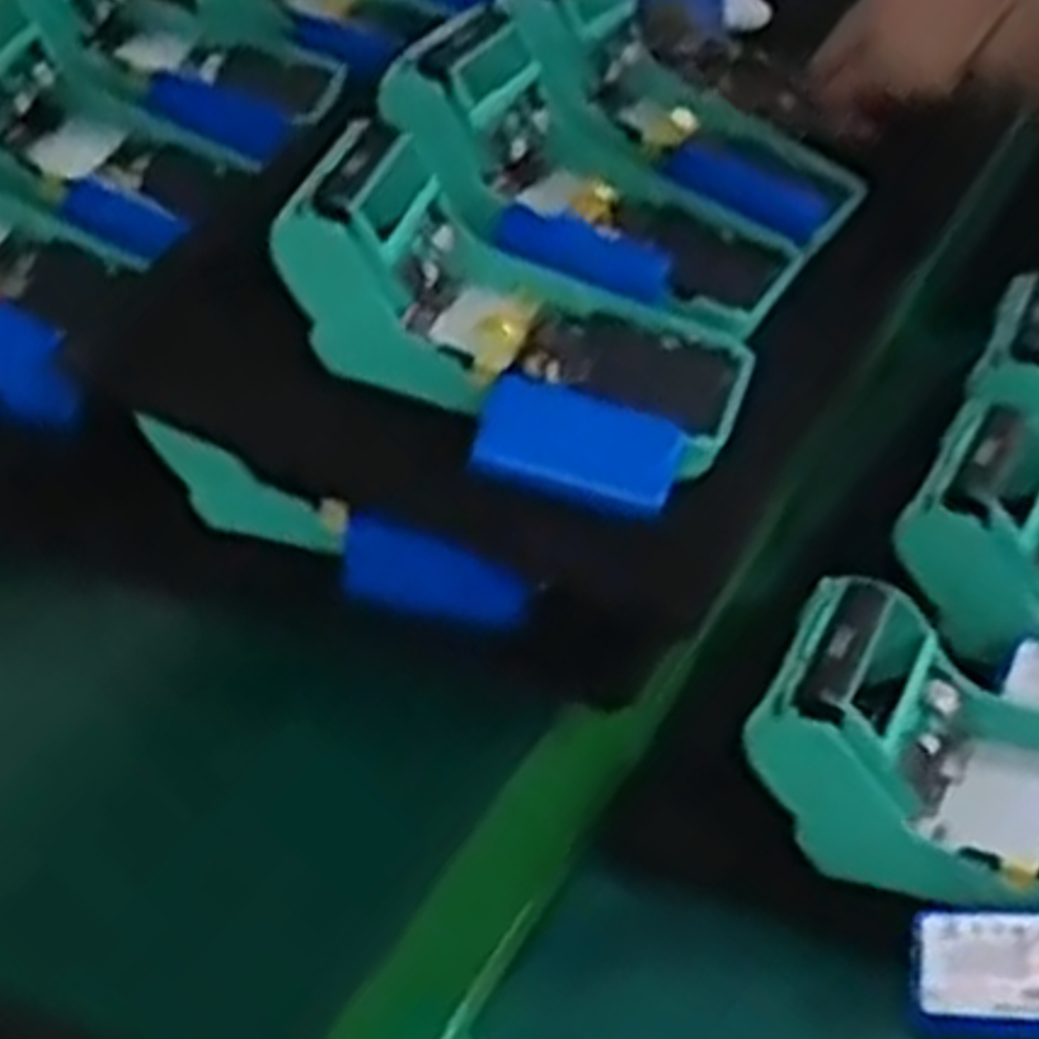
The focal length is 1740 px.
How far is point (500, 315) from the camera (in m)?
0.578
